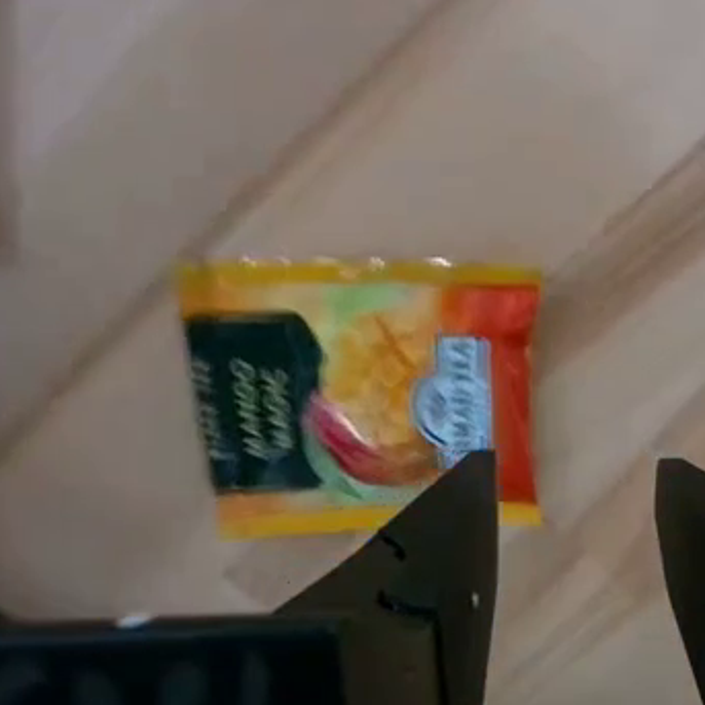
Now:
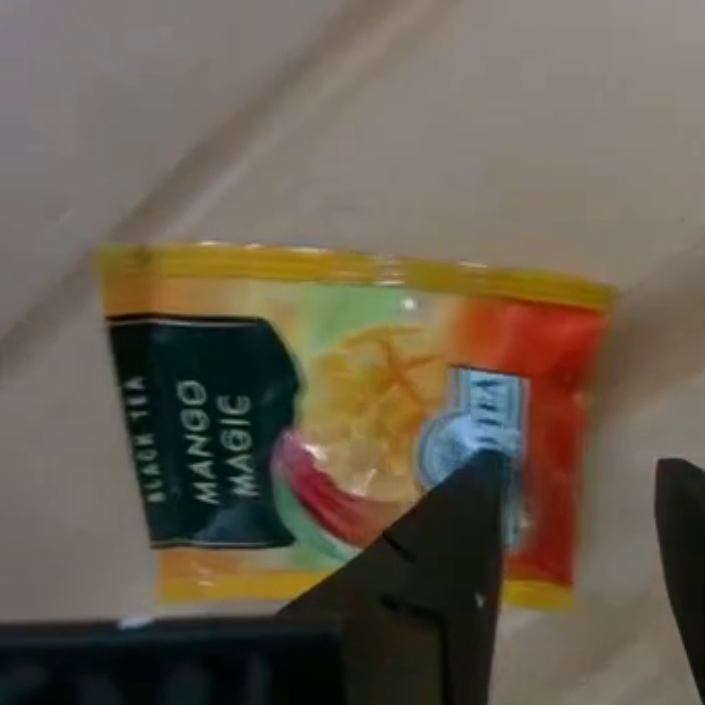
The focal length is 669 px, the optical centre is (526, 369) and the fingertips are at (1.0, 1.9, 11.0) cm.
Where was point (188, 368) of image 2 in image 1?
[240, 353]
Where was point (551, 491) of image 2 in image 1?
[514, 426]
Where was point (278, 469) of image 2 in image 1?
[308, 425]
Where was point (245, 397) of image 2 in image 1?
[282, 371]
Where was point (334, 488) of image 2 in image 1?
[350, 437]
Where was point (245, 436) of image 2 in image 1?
[284, 403]
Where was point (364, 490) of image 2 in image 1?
[372, 436]
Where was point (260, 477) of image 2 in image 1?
[295, 433]
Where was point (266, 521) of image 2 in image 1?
[299, 468]
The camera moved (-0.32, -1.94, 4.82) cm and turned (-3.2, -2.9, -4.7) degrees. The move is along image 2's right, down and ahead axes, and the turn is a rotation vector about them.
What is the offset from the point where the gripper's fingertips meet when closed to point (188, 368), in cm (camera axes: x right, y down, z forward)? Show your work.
Match in image 1: (240, 353)
Lens distortion: small
Corrected for the turn = (240, 353) rotated by (3.2, 2.9, 4.7) degrees = (282, 295)
Shift in x = 282 - 188 = 94 px
Pixels from centre = 282 - 526 = -244 px
Depth = (focal length * move right - pixels from centre * move ahead) / shift = (669 * (-0.32) - (-244) * 4.82) / 94 = (-214.08 - (-1176.08)) / 94 = 962 / 94 = 10.2 cm
Right of the camera = (x - centre x) * depth / focal length = (188 - 526) * 10.2 / 669 = -5.2 cm
Down from the camera = (y - centre y) * depth / focal length = (368 - 369) * 10.2 / 669 = 0.0 cm
Offset = (right, down, depth) - fingertips = (-5.2, 0.0, 10.2) - (1.0, 1.9, 11.0) = (-6.2, -1.9, -0.8) cm
Is that point where the fingertips would close? no
